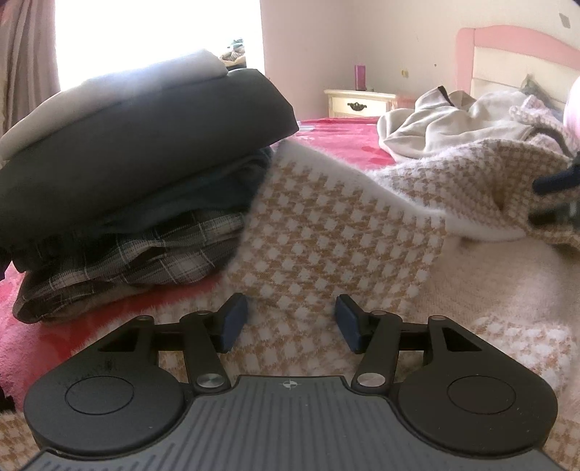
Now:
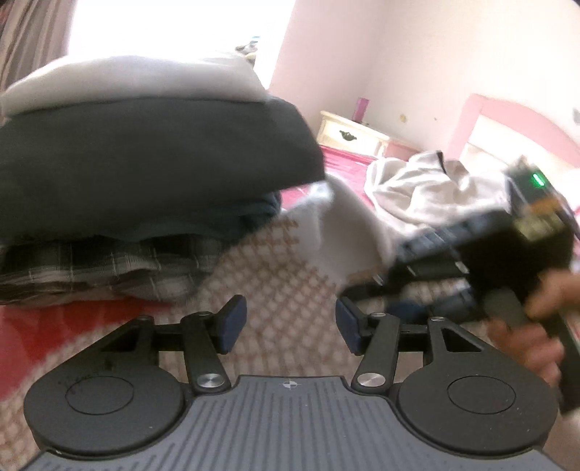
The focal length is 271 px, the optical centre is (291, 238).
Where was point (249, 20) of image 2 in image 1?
[225, 28]
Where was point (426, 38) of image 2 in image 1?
out of view
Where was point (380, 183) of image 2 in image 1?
[390, 132]
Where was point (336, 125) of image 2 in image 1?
[343, 99]
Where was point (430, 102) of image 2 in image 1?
[424, 49]
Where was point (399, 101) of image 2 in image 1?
[394, 58]
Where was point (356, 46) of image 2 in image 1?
[335, 18]
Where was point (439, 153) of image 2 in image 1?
[440, 87]
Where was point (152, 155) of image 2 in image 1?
[130, 145]
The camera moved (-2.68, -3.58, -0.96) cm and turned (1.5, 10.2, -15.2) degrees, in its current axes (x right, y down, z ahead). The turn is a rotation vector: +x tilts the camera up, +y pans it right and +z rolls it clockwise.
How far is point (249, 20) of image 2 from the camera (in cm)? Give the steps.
Same point in image 1: (225, 28)
Lens distortion: too large to triangulate
Depth ≈ 152.8 cm
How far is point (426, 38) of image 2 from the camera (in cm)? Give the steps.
Same point in image 1: out of view, so can't triangulate
Depth ≈ 124.6 cm
